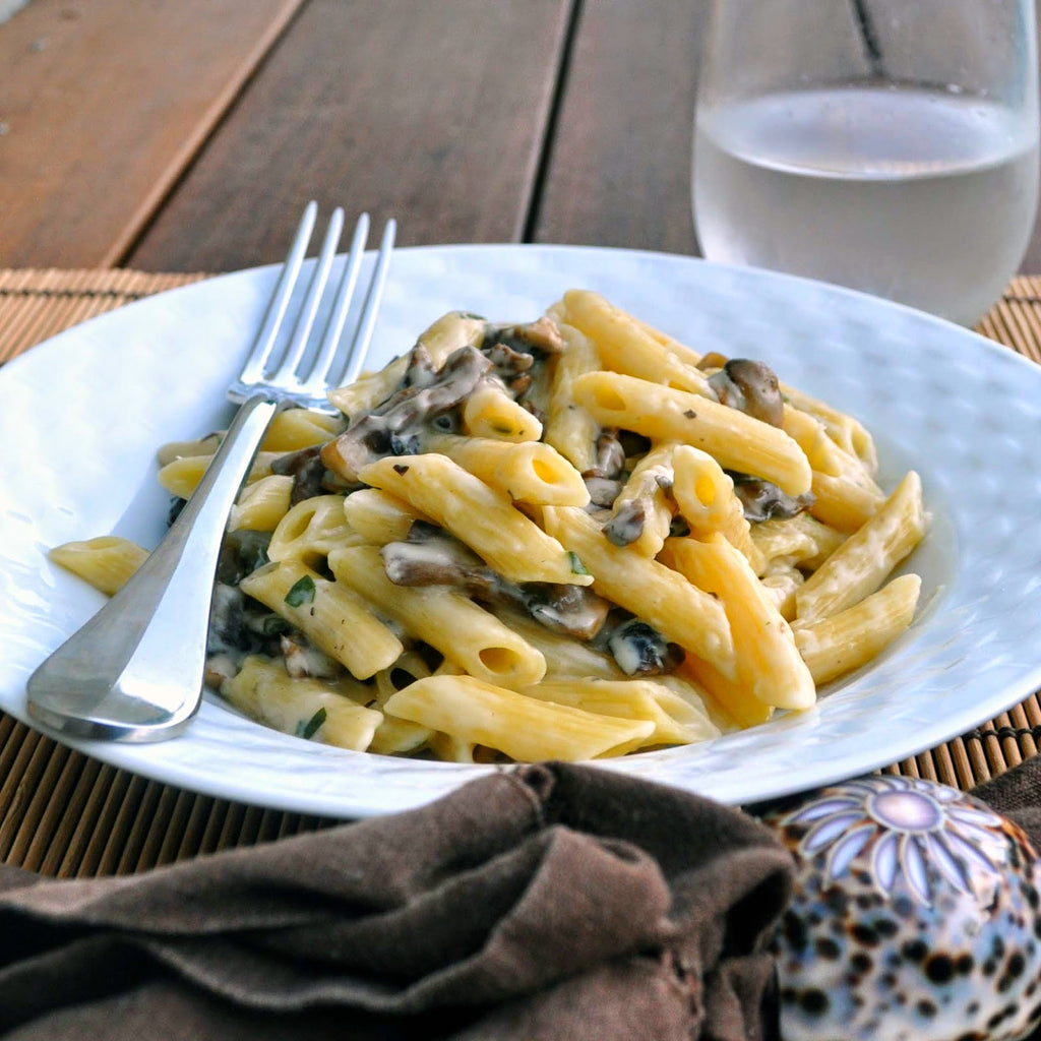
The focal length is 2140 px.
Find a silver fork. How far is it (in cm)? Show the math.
Position in the image: (177, 576)
Edges: (89, 735), (364, 215)
Span in pixels = √((364 - 89)² + (735 - 215)²) = 588 px
True span ≈ 12.0 cm
Distance = focal length × true span / span in pixels = 2140 × 12.0 / 588 = 43.7 cm
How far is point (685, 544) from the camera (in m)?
0.467
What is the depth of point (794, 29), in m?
0.606
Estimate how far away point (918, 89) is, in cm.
60.1
